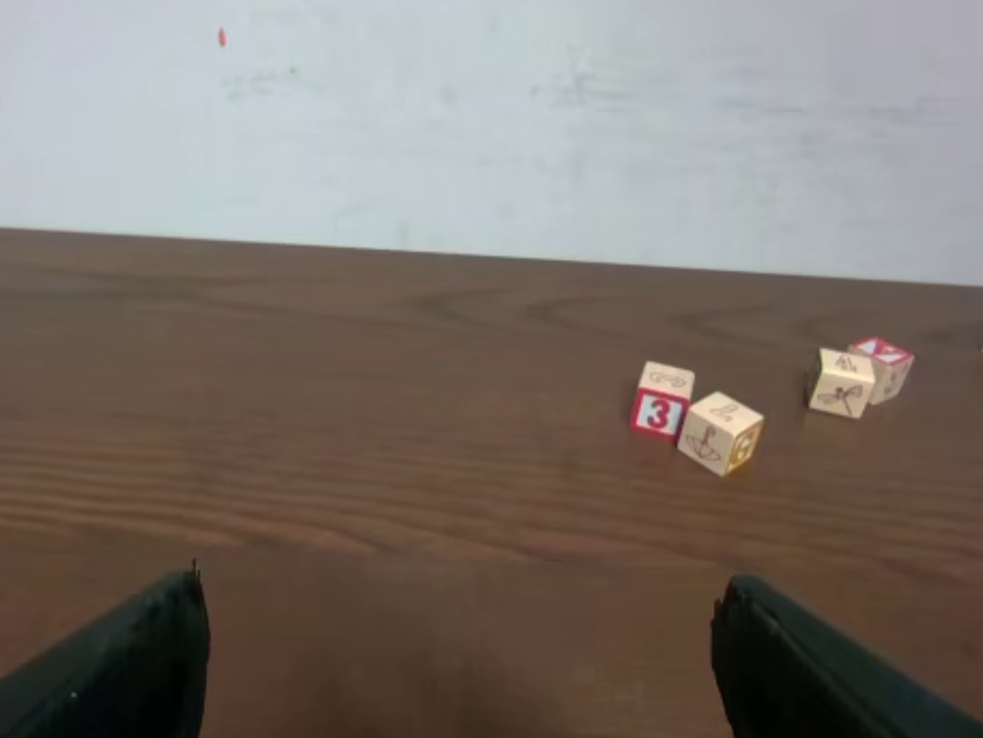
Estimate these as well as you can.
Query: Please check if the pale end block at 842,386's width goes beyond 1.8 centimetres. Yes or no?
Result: yes
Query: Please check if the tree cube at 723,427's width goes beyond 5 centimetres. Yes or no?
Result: no
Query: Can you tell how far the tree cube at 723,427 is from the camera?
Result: approximately 36.8 centimetres
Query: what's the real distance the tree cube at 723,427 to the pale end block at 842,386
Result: approximately 10.8 centimetres
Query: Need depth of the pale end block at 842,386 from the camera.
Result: approximately 42.1 centimetres
